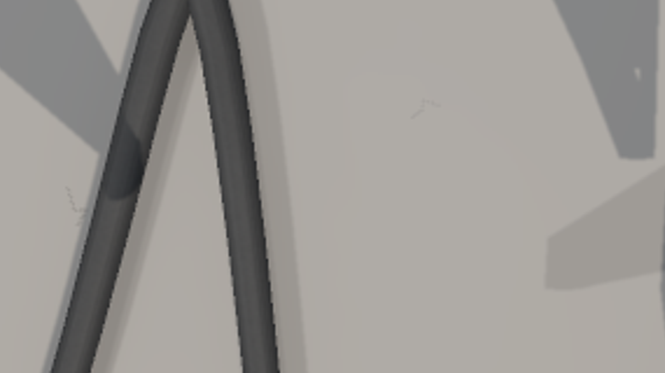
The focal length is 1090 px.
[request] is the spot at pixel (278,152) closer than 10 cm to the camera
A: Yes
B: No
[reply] B
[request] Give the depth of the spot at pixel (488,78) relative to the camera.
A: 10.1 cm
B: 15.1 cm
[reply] B
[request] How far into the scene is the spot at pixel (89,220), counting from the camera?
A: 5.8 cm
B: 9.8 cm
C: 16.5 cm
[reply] C
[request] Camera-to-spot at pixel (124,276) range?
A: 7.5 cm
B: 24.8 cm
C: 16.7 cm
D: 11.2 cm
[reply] C
